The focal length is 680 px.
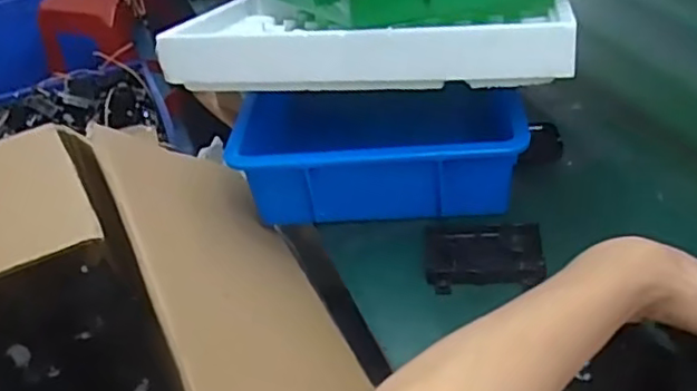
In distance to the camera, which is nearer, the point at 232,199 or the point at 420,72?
the point at 420,72

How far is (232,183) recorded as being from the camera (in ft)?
2.533

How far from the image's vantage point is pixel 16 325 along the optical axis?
0.722m

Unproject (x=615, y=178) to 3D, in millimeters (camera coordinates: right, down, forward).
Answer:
(266, -17, 685)

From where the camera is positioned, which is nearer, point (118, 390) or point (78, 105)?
point (118, 390)

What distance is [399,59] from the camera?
22.06 inches

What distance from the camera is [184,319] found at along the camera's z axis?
1.593 ft

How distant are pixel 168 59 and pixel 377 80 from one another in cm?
18.7

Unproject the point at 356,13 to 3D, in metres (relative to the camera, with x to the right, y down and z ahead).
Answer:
(0.006, -0.151, 0.571)

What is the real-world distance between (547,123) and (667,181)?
14.6 centimetres

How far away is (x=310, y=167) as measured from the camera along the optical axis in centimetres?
63.1

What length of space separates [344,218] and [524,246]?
0.562 ft

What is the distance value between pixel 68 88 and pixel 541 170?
1447 mm

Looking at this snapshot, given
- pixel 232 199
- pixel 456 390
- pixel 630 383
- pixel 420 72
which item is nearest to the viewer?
pixel 456 390

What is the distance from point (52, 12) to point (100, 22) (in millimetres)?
148

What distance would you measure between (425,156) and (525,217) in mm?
115

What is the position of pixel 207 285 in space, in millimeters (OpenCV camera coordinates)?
(-111, 72, 542)

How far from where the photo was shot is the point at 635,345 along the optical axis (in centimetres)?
49.7

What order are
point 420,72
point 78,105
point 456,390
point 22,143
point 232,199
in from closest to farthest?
point 456,390 → point 420,72 → point 22,143 → point 232,199 → point 78,105

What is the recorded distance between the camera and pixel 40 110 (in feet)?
5.208

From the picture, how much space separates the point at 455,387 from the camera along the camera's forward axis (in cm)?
28.5

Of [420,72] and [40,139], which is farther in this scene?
[40,139]

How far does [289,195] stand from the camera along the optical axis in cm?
65.5
